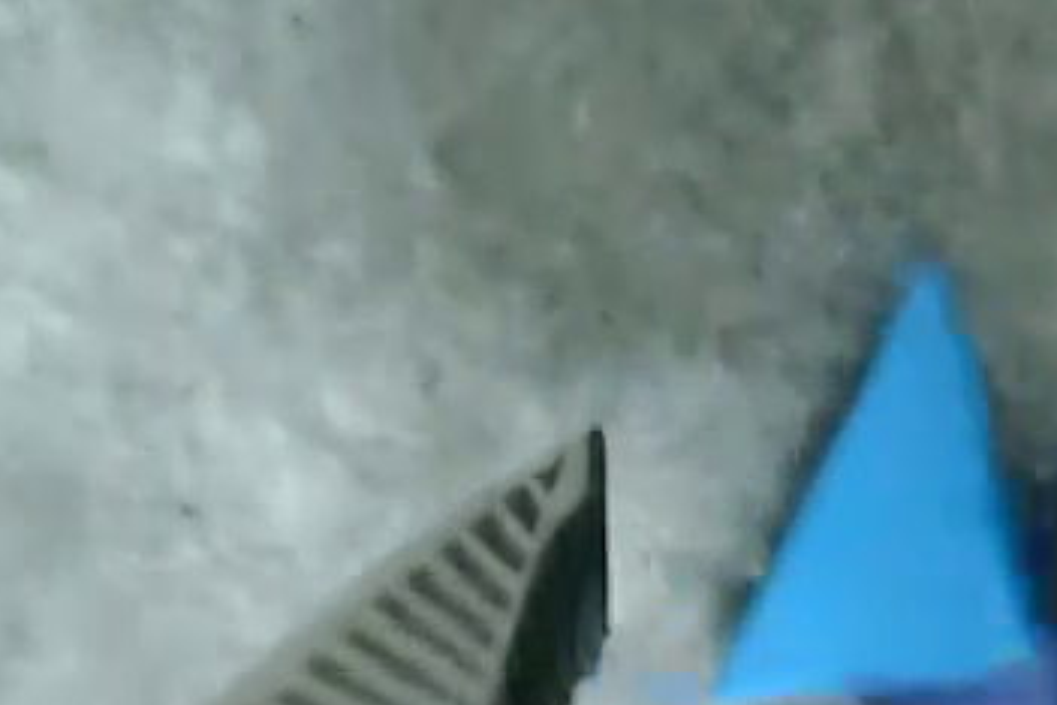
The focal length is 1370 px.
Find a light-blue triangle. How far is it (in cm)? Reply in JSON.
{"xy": [889, 592], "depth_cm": 13.0}
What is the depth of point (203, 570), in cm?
14.4
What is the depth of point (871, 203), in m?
0.123
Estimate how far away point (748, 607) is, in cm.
13.9
